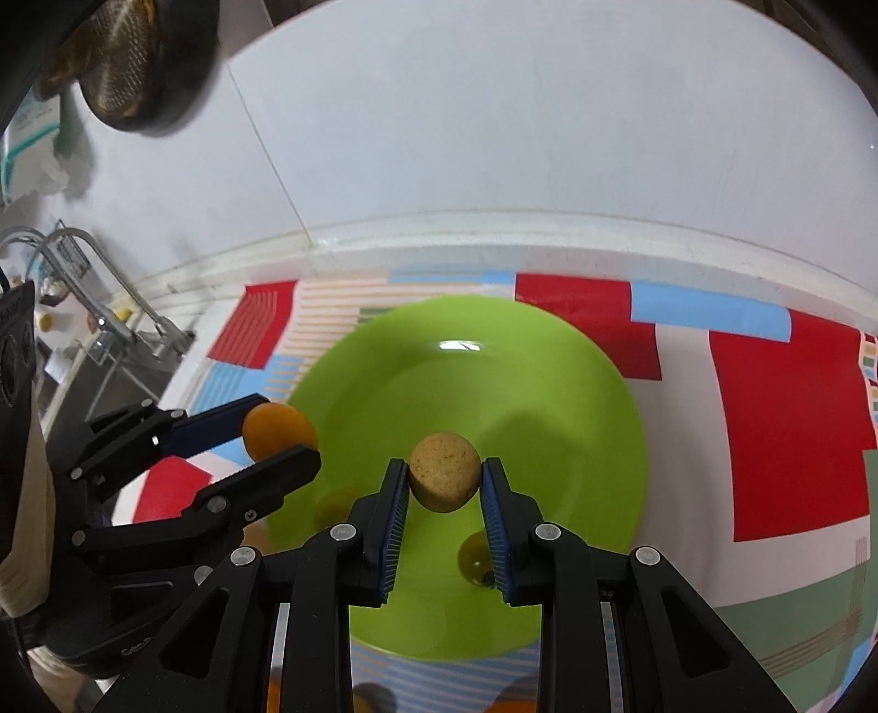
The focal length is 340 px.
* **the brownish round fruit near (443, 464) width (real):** 2.3 cm
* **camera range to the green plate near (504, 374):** 20.3 cm
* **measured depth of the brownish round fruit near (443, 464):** 10.6 cm
